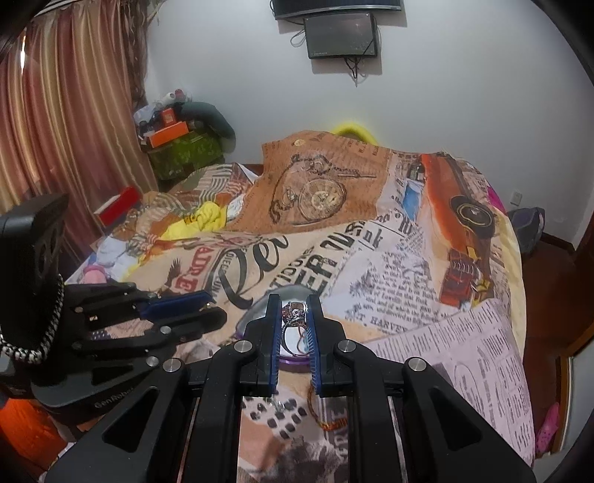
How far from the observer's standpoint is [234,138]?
1.648m

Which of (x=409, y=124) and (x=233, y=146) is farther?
(x=233, y=146)

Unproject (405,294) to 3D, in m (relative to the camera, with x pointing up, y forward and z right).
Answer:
(-0.065, 0.272, 0.153)

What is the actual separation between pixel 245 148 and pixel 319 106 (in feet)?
2.278

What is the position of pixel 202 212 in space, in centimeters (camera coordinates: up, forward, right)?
(10.3, 67.6, -27.1)

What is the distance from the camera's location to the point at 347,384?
66 millimetres

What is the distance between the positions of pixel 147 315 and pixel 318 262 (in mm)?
242

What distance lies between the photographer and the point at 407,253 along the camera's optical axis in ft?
1.081

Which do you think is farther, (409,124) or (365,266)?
(409,124)

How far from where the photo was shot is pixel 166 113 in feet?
3.887

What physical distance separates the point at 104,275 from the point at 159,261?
1.478ft

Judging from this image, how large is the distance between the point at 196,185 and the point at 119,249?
53.4 centimetres

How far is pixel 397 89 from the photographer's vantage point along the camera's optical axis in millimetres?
970

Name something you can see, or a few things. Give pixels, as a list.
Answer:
- silver ring (294, 314)

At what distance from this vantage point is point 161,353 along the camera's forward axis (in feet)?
0.338

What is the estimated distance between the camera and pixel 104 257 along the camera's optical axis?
2.249 feet

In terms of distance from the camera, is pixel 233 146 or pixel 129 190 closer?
pixel 129 190

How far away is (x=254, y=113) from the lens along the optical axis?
1436mm
